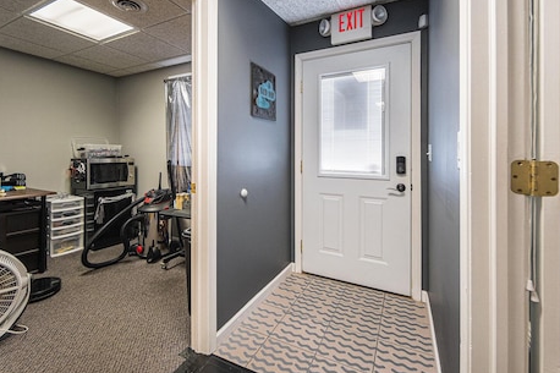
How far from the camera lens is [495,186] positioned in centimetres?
83

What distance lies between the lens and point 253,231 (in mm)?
2194

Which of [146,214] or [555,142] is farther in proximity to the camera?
[146,214]

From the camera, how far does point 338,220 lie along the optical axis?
105 inches

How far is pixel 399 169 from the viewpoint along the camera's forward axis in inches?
93.3

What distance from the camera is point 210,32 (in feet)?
5.14

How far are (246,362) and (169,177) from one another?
2.77 meters

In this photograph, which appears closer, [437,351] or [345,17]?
[437,351]

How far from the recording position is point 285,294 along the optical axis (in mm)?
2492

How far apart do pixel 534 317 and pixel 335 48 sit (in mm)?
2312

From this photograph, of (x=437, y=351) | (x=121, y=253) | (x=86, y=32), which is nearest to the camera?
(x=437, y=351)

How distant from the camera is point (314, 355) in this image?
1791 mm

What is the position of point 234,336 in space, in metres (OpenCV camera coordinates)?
(-0.33, 1.01, 1.95)

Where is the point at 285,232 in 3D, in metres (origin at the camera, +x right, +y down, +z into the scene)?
(0.04, 0.44, 2.77)

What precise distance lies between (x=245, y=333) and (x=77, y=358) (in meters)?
1.03

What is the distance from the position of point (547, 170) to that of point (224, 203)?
1.55 meters

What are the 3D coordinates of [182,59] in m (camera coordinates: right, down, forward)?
(-1.36, -1.78, 3.44)

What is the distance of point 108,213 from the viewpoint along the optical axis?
3621 mm

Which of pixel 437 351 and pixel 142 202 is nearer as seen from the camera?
pixel 437 351

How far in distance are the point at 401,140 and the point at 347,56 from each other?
0.91 m

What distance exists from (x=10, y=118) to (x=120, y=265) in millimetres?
2321

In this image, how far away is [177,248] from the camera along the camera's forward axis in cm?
347

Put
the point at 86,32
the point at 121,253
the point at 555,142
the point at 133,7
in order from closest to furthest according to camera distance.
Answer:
1. the point at 555,142
2. the point at 133,7
3. the point at 86,32
4. the point at 121,253
